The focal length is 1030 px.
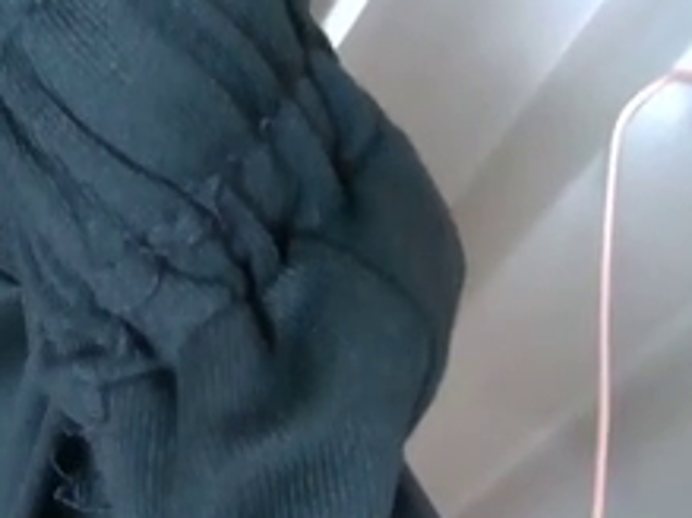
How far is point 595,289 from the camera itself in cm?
70.4

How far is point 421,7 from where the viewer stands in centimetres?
73.9

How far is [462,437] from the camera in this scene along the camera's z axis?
2.735 ft

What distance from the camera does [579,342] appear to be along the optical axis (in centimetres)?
73.9
